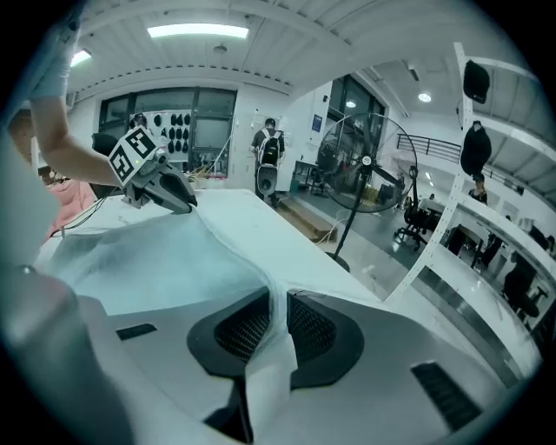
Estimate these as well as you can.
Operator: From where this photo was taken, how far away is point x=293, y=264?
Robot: Around 20 centimeters.
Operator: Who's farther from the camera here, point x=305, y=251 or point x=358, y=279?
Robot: Point x=358, y=279.
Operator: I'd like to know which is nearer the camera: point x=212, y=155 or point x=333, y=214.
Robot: Point x=333, y=214.
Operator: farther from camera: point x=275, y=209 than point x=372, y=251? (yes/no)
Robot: Yes.
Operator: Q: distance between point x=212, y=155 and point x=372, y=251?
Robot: Around 356 centimeters.
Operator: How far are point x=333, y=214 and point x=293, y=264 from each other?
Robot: Around 208 centimeters.
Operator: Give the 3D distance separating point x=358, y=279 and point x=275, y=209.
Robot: Around 169 centimeters.
